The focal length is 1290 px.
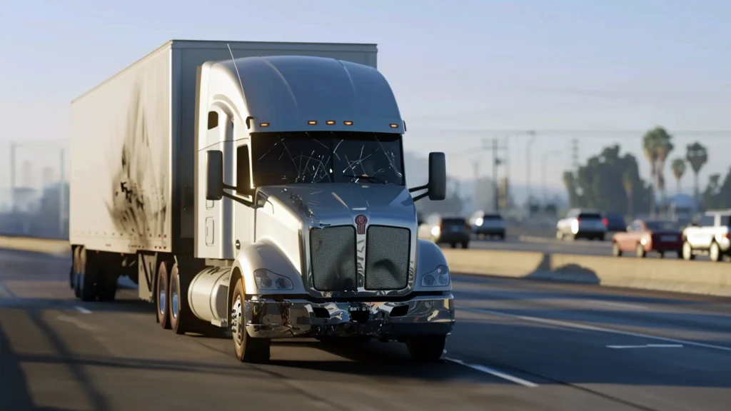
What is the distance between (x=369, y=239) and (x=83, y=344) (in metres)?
4.81

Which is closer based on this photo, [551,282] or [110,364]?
[110,364]

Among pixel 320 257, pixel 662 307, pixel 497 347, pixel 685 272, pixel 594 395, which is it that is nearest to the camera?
pixel 594 395

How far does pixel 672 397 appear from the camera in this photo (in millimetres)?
11164

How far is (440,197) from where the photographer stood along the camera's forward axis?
1483 cm

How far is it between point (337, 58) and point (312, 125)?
322cm

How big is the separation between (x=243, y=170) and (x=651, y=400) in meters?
5.73

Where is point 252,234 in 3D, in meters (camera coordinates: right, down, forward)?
(-1.27, 0.33, 14.47)

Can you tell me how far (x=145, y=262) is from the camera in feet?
66.7

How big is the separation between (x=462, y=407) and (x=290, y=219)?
3607 mm

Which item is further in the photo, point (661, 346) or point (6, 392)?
point (661, 346)

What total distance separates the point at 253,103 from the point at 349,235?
2.34 m

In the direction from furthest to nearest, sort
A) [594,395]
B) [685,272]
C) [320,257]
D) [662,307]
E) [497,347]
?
[685,272] > [662,307] > [497,347] > [320,257] > [594,395]

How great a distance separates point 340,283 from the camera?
1322 cm

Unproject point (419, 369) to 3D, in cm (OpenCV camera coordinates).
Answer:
(56, 172, 1341)

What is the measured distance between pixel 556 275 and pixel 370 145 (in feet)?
72.4

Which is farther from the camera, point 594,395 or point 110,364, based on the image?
point 110,364

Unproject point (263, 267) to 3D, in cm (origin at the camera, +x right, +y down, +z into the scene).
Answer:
(-106, 64, 1330)

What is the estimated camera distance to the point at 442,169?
14688 millimetres

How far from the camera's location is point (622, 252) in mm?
55781

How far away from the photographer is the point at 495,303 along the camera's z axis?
2523cm

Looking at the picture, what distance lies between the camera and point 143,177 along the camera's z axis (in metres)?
19.4

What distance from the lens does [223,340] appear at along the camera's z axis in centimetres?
1683
